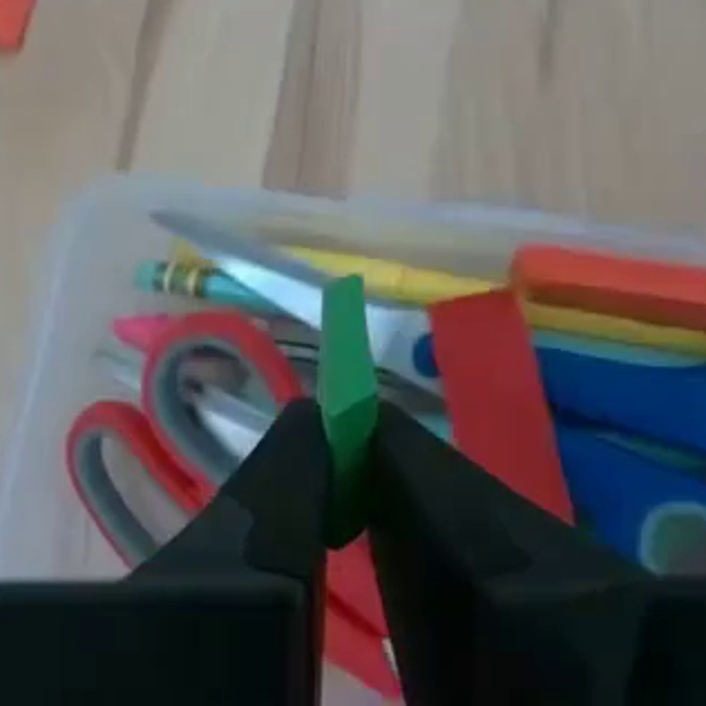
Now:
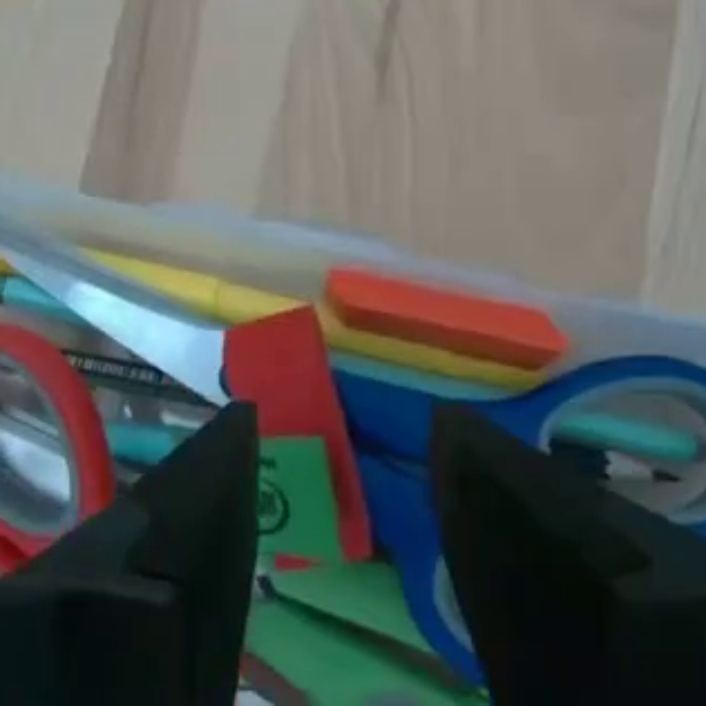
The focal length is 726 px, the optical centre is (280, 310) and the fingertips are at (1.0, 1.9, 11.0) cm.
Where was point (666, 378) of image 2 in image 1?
out of view
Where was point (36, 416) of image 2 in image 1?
[239, 398]
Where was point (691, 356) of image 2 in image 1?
out of view
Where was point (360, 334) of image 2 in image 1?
[547, 308]
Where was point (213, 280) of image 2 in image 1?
[398, 266]
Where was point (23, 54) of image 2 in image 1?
[203, 72]
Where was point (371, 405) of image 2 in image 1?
[569, 378]
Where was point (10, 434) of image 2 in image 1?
[216, 414]
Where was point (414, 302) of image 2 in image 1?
[607, 272]
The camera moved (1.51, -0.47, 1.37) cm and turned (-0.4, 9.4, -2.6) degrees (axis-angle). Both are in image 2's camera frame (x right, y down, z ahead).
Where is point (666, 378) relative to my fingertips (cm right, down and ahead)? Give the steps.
Match in image 1: out of view, so can't triangulate
Estimated depth ~ 13.8 cm
Right of the camera = (x - centre x) * depth / focal length = (666 - 280) * 13.8 / 726 = 7.3 cm
Down from the camera = (y - centre y) * depth / focal length = (378 - 310) * 13.8 / 726 = 1.3 cm
From the fingertips = (right, down, depth) - fingertips = (7.3, 1.3, 13.8) - (1.0, 1.9, 11.0) = (6.3, -0.6, 2.8) cm
Between the fingers? no
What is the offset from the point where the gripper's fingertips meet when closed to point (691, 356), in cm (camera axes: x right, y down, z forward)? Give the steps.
Match in image 1: out of view, so can't triangulate
Estimated depth ~ 14.3 cm
Right of the camera = (x - centre x) * depth / focal length = (691 - 280) * 14.3 / 726 = 8.1 cm
Down from the camera = (y - centre y) * depth / focal length = (356 - 310) * 14.3 / 726 = 0.9 cm
From the fingertips = (right, down, depth) - fingertips = (8.1, 0.9, 14.3) - (1.0, 1.9, 11.0) = (7.1, -1.0, 3.3) cm
Between the fingers? no
